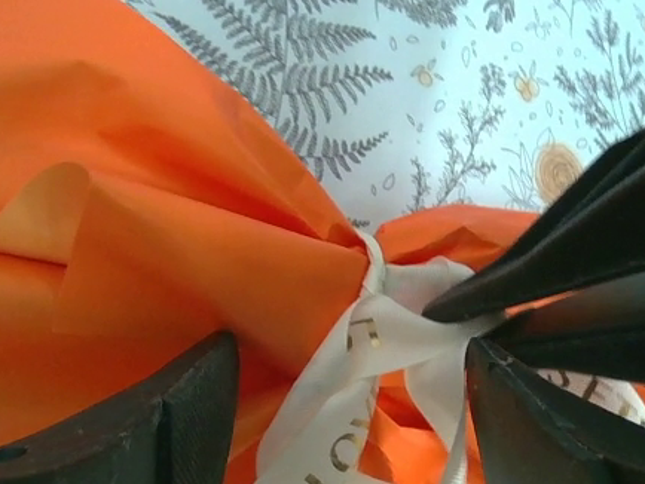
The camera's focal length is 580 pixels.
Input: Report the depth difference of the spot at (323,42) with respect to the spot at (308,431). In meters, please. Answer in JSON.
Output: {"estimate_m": 0.111}
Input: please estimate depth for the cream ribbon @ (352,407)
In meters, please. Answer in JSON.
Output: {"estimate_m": 0.144}
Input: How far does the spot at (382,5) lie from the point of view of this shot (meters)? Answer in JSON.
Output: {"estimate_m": 0.272}
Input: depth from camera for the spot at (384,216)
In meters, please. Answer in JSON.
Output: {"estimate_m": 0.246}
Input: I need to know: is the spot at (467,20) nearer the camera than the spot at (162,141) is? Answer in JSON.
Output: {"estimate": false}
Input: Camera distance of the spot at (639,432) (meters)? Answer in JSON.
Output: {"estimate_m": 0.081}
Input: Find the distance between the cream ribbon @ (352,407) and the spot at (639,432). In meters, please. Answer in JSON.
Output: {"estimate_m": 0.075}
